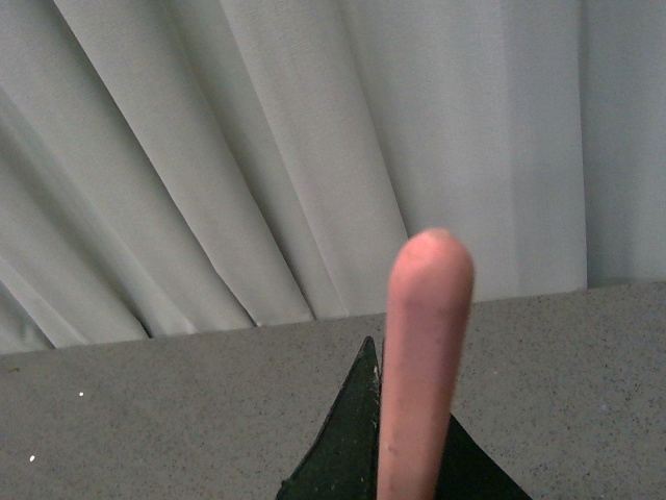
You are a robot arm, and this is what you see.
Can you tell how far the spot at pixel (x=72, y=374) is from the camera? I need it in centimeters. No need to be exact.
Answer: 59 cm
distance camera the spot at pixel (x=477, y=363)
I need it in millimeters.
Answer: 395 mm
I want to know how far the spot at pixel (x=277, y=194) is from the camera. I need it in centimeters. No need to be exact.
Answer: 43 cm
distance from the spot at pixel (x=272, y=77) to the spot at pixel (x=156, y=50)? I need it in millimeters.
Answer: 103 mm
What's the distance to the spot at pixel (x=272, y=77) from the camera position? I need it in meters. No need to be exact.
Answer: 0.32 m
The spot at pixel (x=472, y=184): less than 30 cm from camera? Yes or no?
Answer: no
